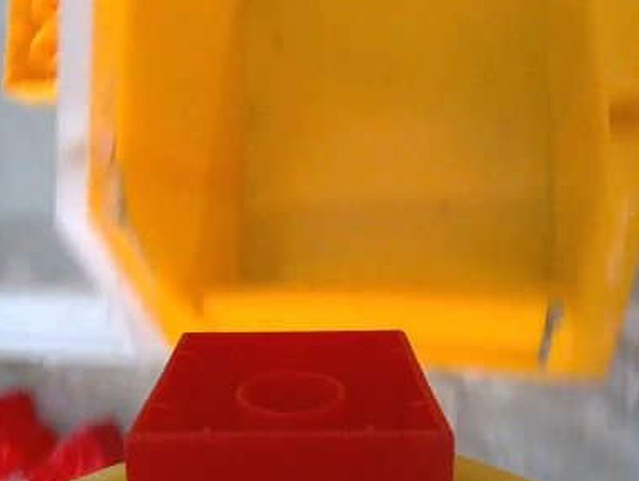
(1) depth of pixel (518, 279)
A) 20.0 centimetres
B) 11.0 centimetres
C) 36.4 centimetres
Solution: A
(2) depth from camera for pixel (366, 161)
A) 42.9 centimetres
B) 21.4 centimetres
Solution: B
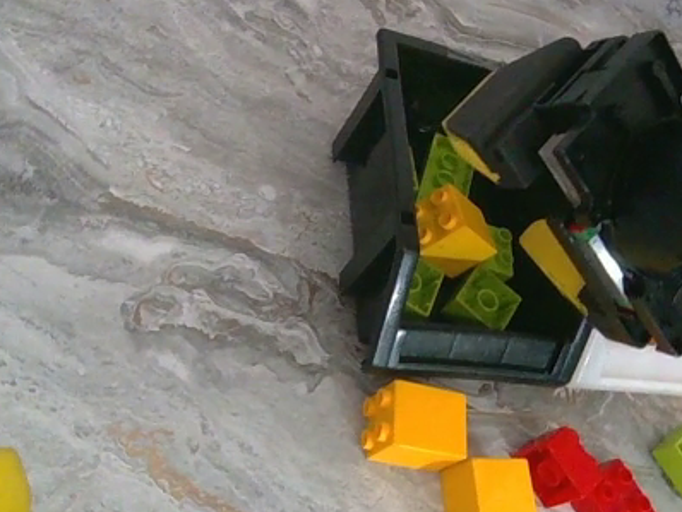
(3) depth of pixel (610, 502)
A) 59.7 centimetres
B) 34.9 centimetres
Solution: B
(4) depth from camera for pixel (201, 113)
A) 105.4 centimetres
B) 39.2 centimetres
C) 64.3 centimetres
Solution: B
